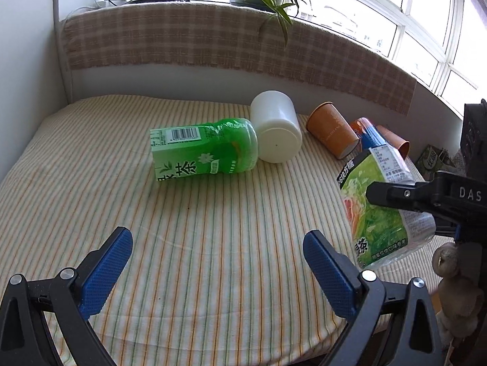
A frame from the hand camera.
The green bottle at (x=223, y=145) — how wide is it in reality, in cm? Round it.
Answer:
approx. 5 centimetres
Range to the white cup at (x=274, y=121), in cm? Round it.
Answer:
approx. 25 centimetres
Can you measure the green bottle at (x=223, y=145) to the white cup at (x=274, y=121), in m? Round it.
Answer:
approx. 0.08 metres
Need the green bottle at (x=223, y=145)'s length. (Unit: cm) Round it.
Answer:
approx. 11 centimetres
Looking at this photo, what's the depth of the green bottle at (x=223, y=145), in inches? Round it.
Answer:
approx. 9 inches
